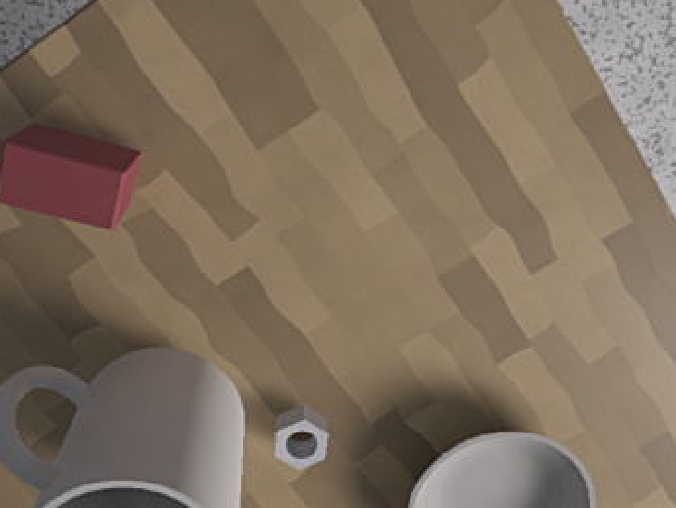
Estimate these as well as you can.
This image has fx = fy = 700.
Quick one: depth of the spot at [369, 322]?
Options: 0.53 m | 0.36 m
0.36 m
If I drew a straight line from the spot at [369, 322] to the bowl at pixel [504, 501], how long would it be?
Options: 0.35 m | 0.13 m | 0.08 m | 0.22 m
0.13 m
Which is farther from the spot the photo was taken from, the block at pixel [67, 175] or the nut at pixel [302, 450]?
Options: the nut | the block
the nut
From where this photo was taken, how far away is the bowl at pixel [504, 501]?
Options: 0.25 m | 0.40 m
0.40 m
